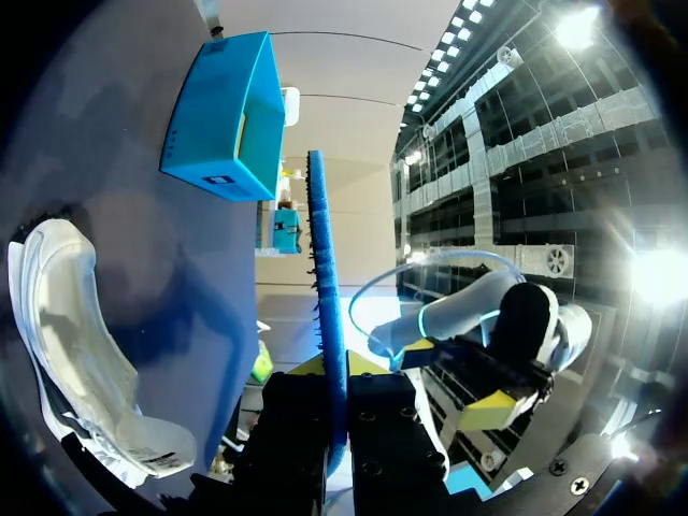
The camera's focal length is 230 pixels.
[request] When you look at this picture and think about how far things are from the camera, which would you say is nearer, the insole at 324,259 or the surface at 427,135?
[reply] The insole at 324,259
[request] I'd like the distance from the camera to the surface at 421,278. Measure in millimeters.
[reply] ~6186 millimeters
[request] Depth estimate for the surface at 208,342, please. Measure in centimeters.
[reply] ~46.0 centimeters
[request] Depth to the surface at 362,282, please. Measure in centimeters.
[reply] ~240.0 centimeters
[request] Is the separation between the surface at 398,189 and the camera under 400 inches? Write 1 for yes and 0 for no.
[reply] 1
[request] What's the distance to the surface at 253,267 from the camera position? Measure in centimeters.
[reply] ~91.0 centimeters
